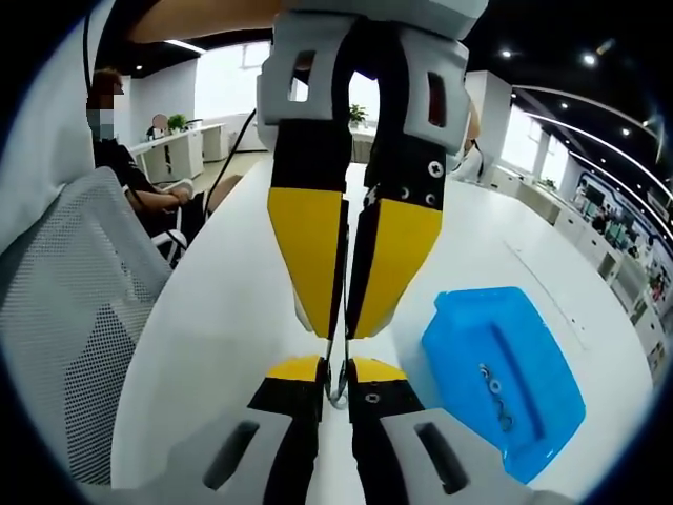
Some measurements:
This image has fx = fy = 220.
Input: dist the spot at (x=343, y=341) to the container at (x=526, y=315)? Reply in plain English.
Output: That's roughly 18.7 centimetres.
Input: Work out how far the container at (x=526, y=315) is from the camera's viewpoint. Reply in plain English.
Output: That's 16.0 centimetres.
Input: Is the spot at (x=339, y=426) at a shallower depth than the spot at (x=239, y=96)? (yes/no)
Output: Yes
